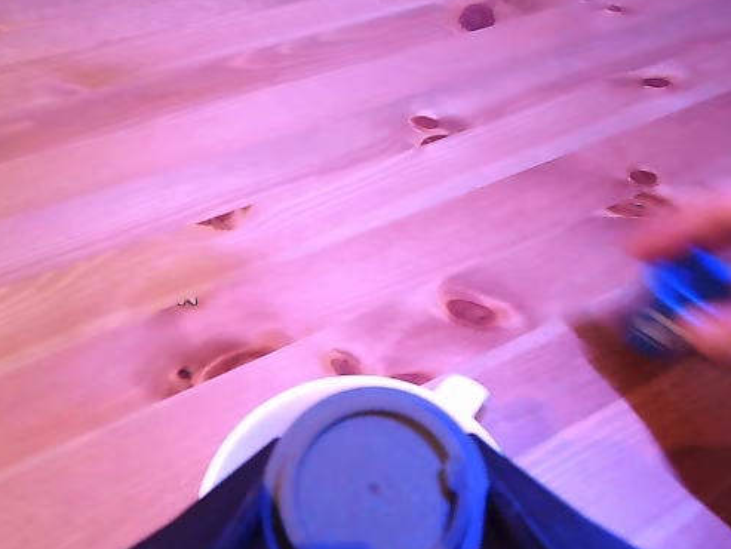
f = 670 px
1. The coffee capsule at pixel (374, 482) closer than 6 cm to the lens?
No.
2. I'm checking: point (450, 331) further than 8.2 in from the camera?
Yes.
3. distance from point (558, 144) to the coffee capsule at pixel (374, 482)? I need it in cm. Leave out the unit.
35.2
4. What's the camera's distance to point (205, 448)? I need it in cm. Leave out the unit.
26.3
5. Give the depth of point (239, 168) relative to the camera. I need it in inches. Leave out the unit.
15.1
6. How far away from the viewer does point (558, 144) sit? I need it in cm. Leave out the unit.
41.5
